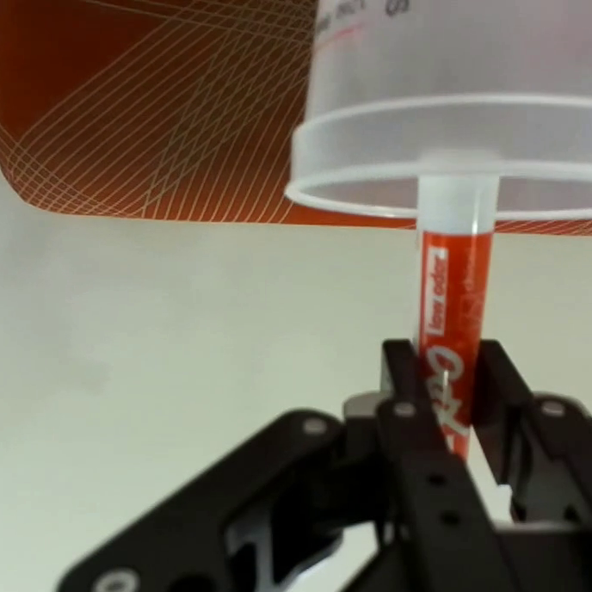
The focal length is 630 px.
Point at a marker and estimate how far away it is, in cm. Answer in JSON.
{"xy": [455, 289], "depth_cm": 14.6}
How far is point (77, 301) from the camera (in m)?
0.976
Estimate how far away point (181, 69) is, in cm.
81.8
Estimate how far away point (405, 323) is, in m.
1.028
